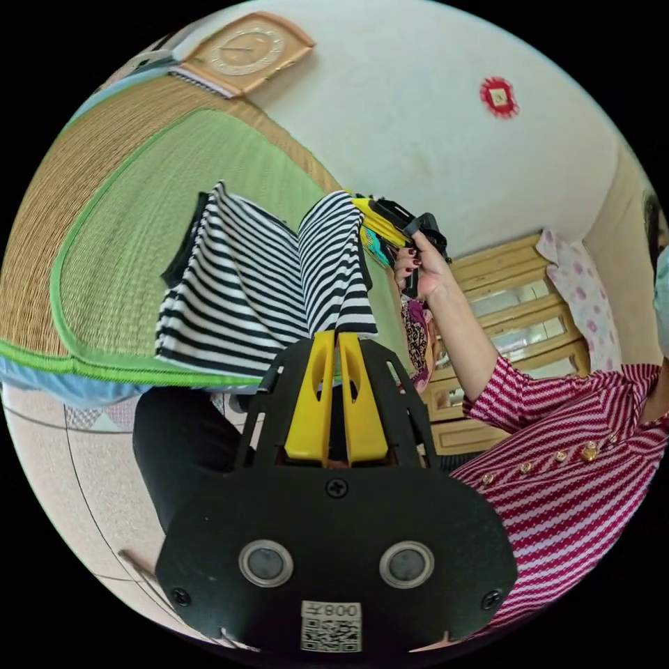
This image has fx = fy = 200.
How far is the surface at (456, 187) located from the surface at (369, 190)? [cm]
around 66.6 cm

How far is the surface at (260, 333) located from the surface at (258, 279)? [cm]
around 10.4 cm

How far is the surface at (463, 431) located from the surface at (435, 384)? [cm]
around 55.3 cm

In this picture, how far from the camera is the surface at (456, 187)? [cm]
around 100.5 cm

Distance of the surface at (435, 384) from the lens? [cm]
around 183.2 cm

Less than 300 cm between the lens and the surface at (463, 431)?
yes

